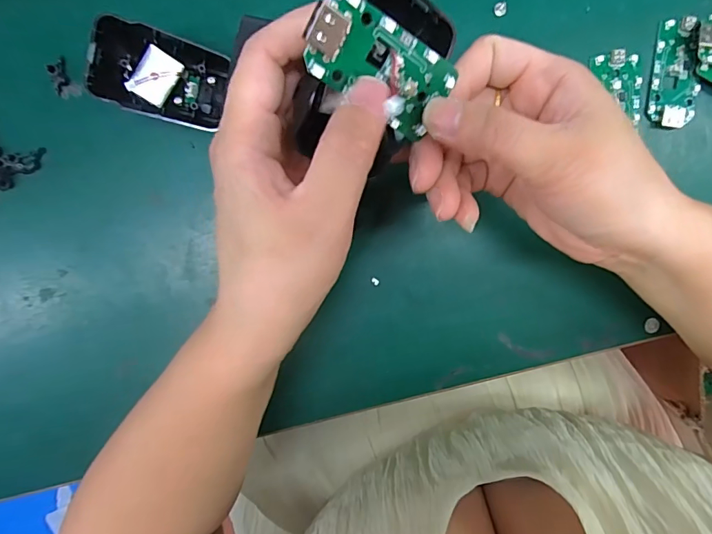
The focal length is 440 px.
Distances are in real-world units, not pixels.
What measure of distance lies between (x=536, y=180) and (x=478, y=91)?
5.0 cm

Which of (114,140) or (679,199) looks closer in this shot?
(679,199)

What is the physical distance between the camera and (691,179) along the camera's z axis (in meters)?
0.264

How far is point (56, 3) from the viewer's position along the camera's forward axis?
266 mm

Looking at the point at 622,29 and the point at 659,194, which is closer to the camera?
the point at 659,194

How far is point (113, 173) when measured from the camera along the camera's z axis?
0.287 m

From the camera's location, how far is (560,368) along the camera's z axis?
1.000 ft

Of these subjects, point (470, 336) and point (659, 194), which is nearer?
point (659, 194)

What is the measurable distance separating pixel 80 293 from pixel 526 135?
278mm

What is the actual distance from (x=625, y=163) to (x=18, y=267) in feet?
1.112

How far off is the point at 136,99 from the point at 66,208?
8.9 centimetres

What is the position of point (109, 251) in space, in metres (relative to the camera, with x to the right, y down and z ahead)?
(-0.155, -0.010, 0.289)

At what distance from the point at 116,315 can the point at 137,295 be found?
1.8 cm

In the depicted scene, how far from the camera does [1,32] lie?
0.876 feet

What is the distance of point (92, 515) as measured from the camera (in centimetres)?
23.0

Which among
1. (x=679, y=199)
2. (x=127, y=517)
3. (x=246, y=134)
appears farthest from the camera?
(x=127, y=517)

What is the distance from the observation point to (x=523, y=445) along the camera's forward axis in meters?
0.204

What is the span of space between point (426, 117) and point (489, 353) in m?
0.171

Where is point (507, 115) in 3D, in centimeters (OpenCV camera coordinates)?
(5.7, -5.7, 15.9)

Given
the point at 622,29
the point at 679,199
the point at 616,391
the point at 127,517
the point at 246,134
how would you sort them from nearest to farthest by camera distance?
the point at 246,134, the point at 679,199, the point at 127,517, the point at 622,29, the point at 616,391

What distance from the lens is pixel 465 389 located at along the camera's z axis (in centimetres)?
29.4

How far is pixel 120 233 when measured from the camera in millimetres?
291

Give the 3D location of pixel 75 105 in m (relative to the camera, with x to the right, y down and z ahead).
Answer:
(-0.167, -0.098, 0.275)
